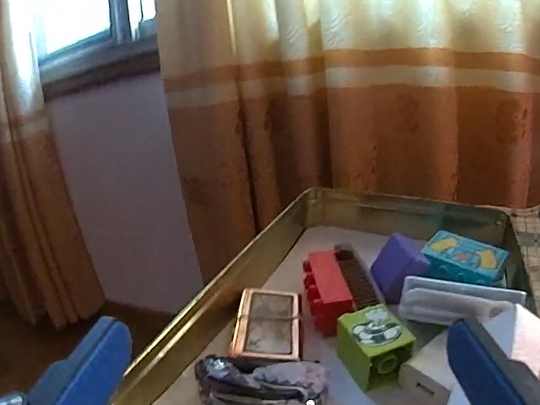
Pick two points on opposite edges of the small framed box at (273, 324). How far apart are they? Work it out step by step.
Physical size ≈ 4.1 cm
Edge pixels: (235, 321), (299, 327)
Size in pixels = √((299 − 235)² + (327 − 321)²) = 64 px
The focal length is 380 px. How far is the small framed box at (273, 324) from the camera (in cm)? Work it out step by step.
Distance from the camera = focal length × physical size / size in pixels = 380 × 4.1 / 64 = 24.3 cm
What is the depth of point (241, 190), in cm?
75.2
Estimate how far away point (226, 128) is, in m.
0.699
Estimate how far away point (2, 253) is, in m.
1.082
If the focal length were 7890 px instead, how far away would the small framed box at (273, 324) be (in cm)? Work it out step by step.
Distance from the camera = focal length × physical size / size in pixels = 7890 × 4.1 / 64 = 505.5 cm
